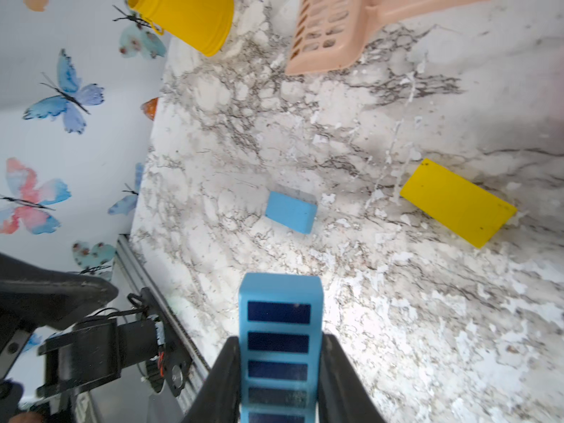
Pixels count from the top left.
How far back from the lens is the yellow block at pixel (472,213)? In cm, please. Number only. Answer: 15.6
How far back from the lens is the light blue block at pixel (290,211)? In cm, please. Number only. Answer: 25.5
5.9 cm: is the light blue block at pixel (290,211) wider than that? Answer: no
